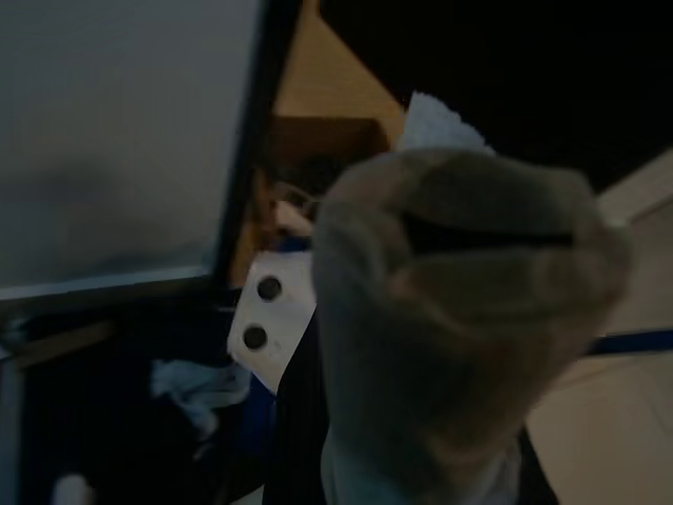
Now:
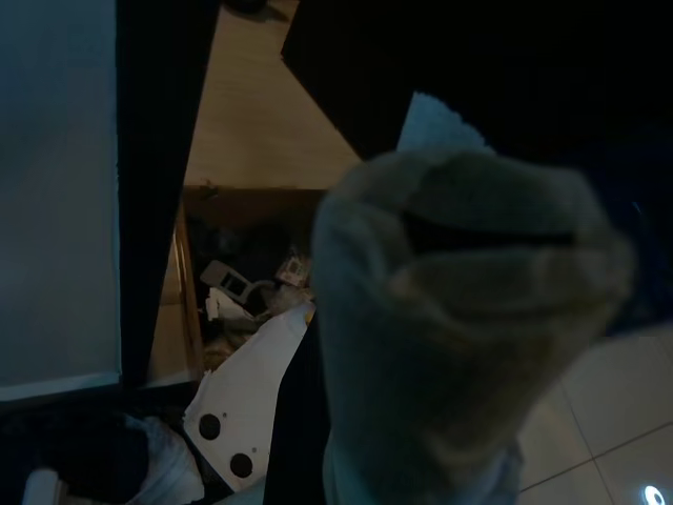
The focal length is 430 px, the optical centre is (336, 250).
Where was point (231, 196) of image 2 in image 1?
[291, 123]
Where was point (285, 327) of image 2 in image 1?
hidden
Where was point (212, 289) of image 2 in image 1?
[280, 203]
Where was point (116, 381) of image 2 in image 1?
[210, 274]
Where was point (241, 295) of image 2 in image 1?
[303, 207]
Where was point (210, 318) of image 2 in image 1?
[277, 225]
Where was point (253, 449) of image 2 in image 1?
hidden
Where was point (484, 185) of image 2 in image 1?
on the gripper
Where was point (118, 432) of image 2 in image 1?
[213, 316]
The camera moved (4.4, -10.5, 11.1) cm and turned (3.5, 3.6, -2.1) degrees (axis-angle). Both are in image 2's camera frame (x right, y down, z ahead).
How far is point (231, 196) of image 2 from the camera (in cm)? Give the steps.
Same point in image 1: (291, 123)
Lens distortion: small
Without the rotation = (291, 123) rotated by (-3.5, -3.6, 2.1) degrees = (269, 148)
Shift in y = 148 - 196 = -48 px
Pixels from centre = 148 - 250 = -102 px
Depth = (focal length * move down - pixels from centre * move ahead) / shift = (430 * (-10.5) - (-102) * 11.1) / (-48) = (-4515 - (-1132.2)) / (-48) = -3382.8 / (-48) = 70.5 cm
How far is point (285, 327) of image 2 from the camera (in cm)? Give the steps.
Same point in image 1: hidden, so can't triangulate
Depth by eye ~ 65.9 cm
